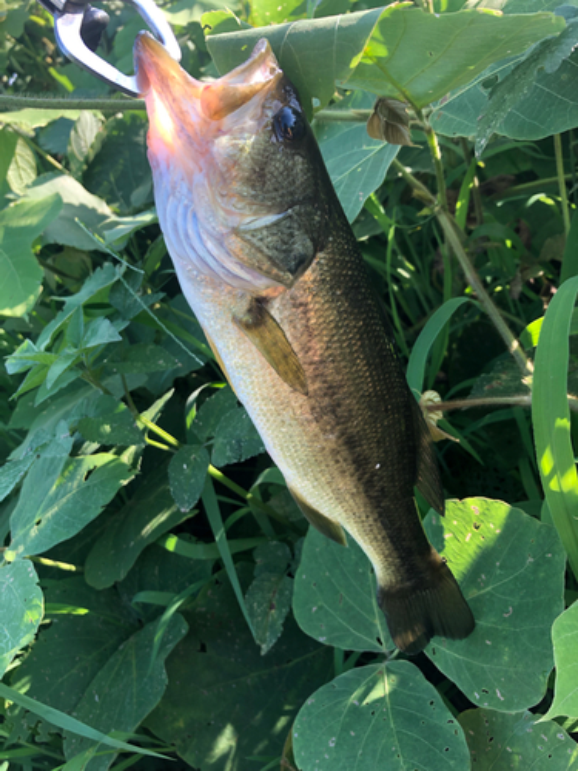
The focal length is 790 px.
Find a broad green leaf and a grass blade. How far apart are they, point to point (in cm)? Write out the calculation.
Broad green leaf: pixel (441, 50), depth ≈ 37.4 cm
Grass blade: pixel (224, 545), depth ≈ 54.5 cm
Difference across the image ≈ 29.2 cm
Depth difference = 54.5 - 37.4 = 17.1 cm
Distance = sqrt(difference across the image^2 + depth difference^2) = sqrt(29.2^2 + 17.1^2) = 33.8 cm
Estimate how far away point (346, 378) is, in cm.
37.9
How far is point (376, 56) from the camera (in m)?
0.380
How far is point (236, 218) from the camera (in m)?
0.358
